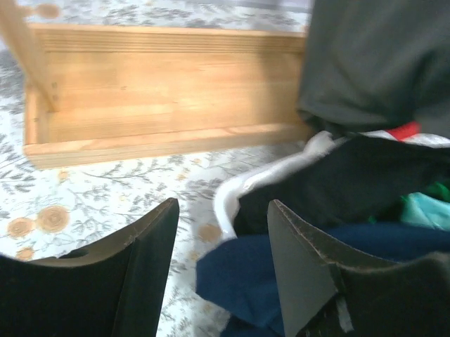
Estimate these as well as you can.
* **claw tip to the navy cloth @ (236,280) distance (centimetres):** 16
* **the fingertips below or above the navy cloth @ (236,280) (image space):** above
